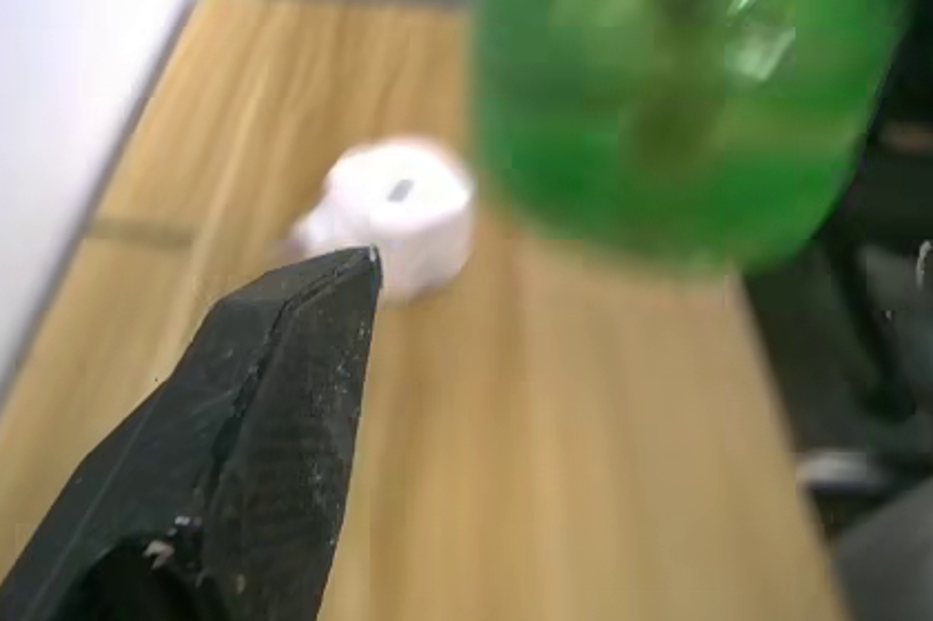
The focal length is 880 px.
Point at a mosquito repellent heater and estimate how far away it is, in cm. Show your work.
Pixel: (404, 211)
Endpoints: (325, 180), (467, 247)
Size in pixels = sqrt((467 - 325)^2 + (247 - 180)^2) = 157 px
True size: about 6.8 cm
Distance from the camera = focal length * true size / size in pixels = 880 * 6.8 / 157 = 38.1 cm
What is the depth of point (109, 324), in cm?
34.7
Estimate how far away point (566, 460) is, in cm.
33.1
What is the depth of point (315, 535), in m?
0.077
